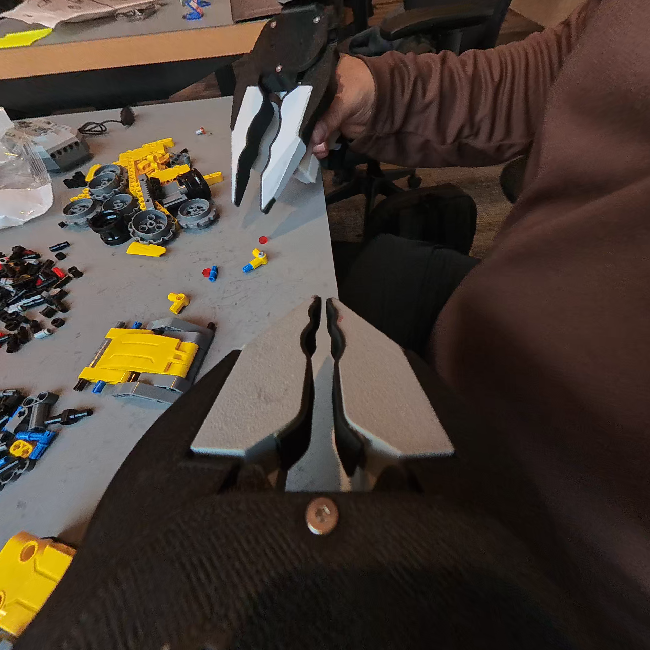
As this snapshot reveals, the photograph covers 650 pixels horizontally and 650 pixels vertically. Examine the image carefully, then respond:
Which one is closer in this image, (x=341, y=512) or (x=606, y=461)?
(x=341, y=512)

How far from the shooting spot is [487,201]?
4.361ft

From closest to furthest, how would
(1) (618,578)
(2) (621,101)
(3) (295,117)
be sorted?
(1) (618,578), (2) (621,101), (3) (295,117)

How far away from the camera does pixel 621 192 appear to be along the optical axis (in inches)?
5.46

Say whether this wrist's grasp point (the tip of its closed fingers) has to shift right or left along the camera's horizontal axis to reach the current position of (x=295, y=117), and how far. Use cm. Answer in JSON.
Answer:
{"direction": "left", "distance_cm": 2.3}

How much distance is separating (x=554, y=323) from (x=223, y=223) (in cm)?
28.6

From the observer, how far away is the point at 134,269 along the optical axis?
25.0cm

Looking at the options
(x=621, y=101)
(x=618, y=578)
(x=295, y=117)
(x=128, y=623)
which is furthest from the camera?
(x=295, y=117)

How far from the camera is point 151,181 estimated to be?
28.9cm

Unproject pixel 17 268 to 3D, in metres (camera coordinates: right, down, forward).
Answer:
(-0.281, -0.051, 0.249)

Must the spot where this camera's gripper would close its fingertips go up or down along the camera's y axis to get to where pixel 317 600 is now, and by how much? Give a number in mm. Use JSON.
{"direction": "down", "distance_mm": 56}

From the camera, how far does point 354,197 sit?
139.8cm

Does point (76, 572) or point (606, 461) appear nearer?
point (76, 572)

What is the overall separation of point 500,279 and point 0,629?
0.296 m

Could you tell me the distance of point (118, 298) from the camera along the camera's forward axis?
0.761 ft

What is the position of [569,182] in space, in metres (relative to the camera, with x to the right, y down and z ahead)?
(0.153, -0.089, 0.171)

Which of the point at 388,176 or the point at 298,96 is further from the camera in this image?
the point at 388,176

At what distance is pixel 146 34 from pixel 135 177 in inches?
10.81

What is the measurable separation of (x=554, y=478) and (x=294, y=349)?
156 millimetres

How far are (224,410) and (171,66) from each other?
0.614 m

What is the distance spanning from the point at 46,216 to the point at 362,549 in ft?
1.440

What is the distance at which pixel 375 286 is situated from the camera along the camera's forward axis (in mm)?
337

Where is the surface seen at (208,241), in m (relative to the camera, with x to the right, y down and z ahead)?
(-0.113, -0.081, 0.265)

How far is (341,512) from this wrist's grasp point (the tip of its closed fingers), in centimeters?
11.3

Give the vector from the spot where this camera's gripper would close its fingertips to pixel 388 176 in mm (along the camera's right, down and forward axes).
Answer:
(290, -660, 1091)

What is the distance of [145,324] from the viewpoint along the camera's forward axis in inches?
8.49

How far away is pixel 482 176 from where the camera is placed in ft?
4.717
